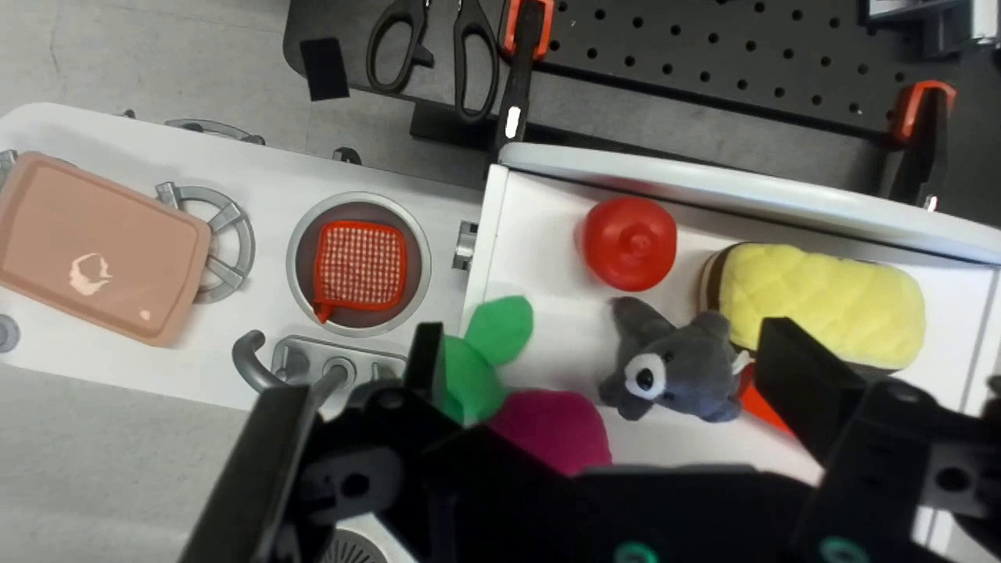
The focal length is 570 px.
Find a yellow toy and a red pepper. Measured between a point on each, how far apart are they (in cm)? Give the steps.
Yellow toy: pixel (822, 304), depth ≈ 22.7 cm
Red pepper: pixel (630, 243), depth ≈ 22.7 cm
Gap across the image ≈ 7.9 cm
Depth gap = 22.7 - 22.7 = 0.0 cm
Straight-line distance = √(gap across the image² + depth gap²) = √(7.9² + 0.0²) = 7.9 cm
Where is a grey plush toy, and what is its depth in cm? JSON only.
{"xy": [676, 371], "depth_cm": 22.8}
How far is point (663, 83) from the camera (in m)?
0.381
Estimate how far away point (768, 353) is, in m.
0.154
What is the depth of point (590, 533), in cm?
7.2
